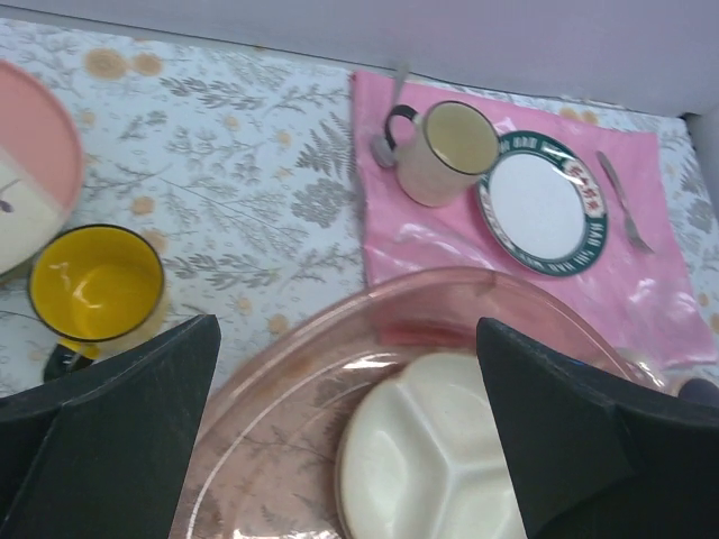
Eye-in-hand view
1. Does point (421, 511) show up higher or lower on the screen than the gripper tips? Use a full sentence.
In the photo, point (421, 511) appears lower than the gripper tips.
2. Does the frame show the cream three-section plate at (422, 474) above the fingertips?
No.
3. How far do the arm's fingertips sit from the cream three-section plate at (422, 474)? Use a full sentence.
The cream three-section plate at (422, 474) is located 30.7 centimetres from the end effector's fingertips.
